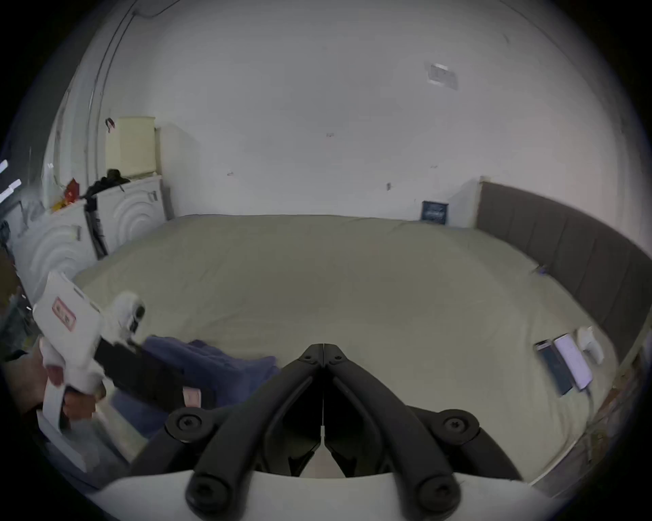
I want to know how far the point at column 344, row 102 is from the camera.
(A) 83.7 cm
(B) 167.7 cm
(A) 83.7 cm

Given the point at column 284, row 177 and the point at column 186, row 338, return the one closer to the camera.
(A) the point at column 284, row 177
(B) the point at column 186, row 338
(B) the point at column 186, row 338

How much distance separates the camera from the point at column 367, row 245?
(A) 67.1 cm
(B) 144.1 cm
(A) 67.1 cm

